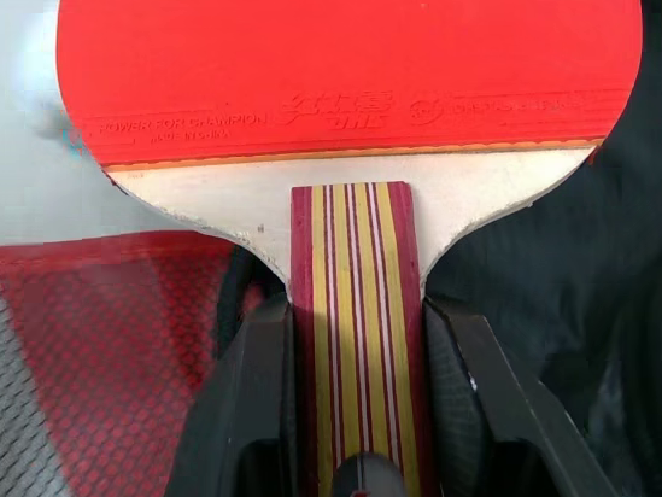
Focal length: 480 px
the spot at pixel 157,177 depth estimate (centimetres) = 10.3
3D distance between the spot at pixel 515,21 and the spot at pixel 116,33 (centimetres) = 9.1
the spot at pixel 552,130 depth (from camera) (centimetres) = 10.9
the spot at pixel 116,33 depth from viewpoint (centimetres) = 10.7
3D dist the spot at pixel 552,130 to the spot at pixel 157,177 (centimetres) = 8.8
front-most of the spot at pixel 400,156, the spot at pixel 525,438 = spot at pixel 525,438
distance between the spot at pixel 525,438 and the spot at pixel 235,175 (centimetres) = 7.5
